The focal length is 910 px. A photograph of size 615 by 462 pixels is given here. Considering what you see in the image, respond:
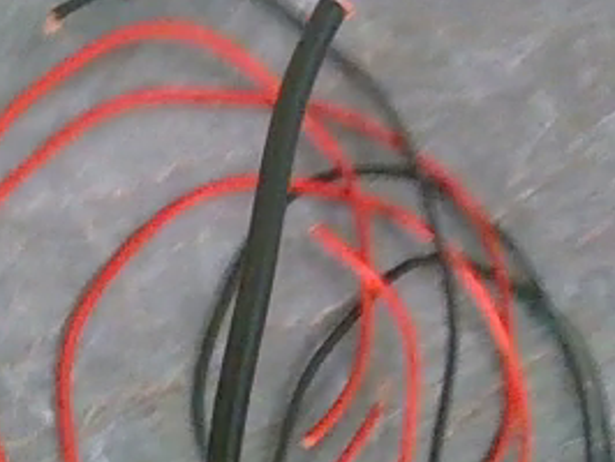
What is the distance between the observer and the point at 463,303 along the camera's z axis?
29.9 cm

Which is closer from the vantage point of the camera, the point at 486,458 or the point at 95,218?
the point at 95,218

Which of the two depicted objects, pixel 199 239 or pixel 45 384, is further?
pixel 199 239

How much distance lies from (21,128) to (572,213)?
0.192 meters

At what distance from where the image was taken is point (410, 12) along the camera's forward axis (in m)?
0.302

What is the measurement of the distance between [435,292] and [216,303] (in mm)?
76

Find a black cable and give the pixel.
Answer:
[267,241]

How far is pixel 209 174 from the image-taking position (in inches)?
10.26

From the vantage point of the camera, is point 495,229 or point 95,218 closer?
point 95,218

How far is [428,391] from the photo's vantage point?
289 mm

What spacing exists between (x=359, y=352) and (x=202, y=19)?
109mm

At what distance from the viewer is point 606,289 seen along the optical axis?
331mm

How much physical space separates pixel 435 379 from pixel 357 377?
0.103ft

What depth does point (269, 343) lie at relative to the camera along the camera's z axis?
264 millimetres

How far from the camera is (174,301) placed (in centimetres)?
25.1

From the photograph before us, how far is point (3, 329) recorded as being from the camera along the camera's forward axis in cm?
22.7

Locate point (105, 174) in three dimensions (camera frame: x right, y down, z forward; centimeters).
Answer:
(-5.5, -1.6, 24.5)

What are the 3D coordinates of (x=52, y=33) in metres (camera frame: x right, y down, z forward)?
(-0.070, -0.054, 0.242)
